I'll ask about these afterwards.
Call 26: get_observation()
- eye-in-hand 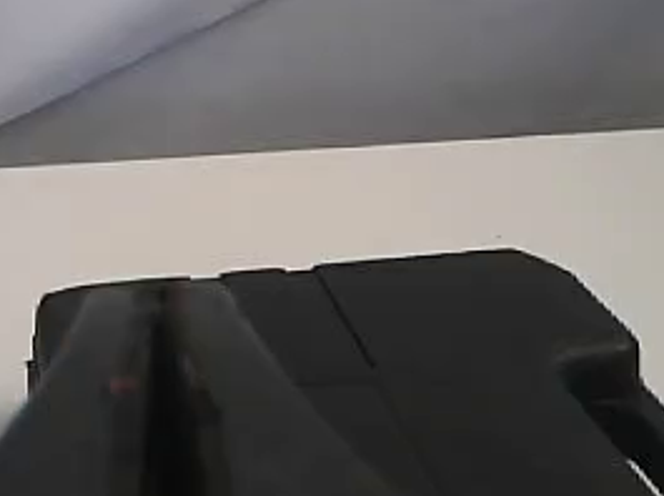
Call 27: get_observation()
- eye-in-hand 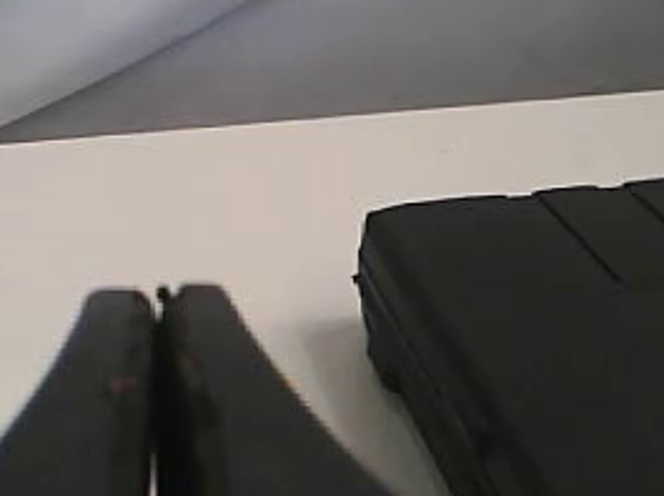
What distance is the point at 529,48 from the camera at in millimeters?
1072
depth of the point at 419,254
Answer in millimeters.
474
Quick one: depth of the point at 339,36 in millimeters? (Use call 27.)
1026
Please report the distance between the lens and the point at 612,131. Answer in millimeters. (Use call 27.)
729
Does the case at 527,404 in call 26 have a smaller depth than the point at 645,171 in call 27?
yes
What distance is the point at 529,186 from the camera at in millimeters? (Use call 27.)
662
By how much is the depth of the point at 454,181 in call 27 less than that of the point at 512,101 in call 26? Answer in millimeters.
439
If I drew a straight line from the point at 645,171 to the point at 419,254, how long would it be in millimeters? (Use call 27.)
245
